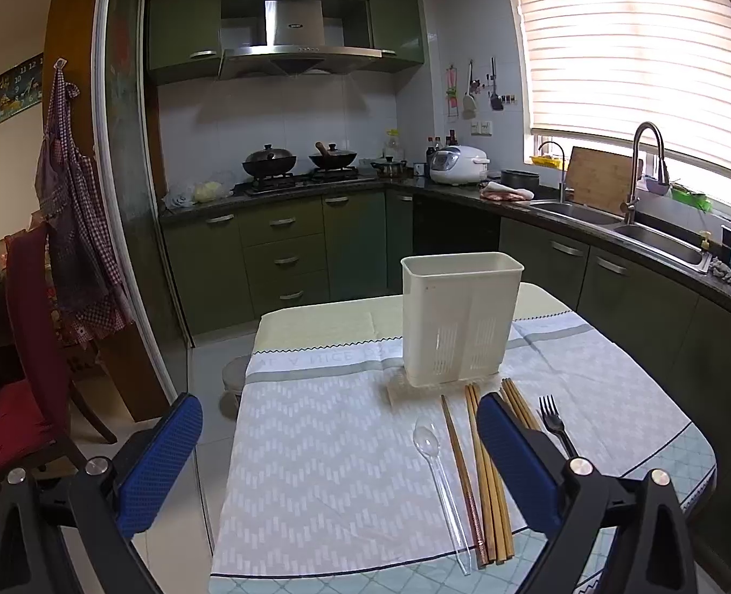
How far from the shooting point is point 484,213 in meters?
1.275

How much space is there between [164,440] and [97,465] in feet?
0.077

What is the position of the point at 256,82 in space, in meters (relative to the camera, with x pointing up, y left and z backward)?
(1.455, 0.700, -1.799)

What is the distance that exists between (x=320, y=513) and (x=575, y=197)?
5.305 ft

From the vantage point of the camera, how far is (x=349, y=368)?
463 millimetres

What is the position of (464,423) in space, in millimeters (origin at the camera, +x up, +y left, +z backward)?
(-147, -118, -359)

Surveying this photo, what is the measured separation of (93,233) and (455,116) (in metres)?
2.118

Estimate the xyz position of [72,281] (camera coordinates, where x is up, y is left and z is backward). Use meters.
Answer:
(0.062, 0.996, -0.804)

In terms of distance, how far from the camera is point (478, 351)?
40.9 cm

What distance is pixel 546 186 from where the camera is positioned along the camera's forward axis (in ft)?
4.899

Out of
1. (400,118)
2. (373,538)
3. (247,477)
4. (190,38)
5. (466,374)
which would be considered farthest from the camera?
(400,118)

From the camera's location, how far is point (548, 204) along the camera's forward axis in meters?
1.250

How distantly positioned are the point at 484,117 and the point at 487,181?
18.94 inches

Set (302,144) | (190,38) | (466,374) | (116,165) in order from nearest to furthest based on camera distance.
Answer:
1. (466,374)
2. (116,165)
3. (190,38)
4. (302,144)

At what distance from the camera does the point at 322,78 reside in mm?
1990

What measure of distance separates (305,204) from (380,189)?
1.525 ft

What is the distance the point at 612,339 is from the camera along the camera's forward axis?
838mm

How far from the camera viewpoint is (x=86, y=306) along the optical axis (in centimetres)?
86.4

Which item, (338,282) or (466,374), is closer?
(466,374)

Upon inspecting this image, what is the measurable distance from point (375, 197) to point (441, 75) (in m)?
1.058

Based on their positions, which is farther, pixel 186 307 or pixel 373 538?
pixel 186 307

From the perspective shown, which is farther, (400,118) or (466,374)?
(400,118)

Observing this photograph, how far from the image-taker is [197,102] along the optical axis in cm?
167.6
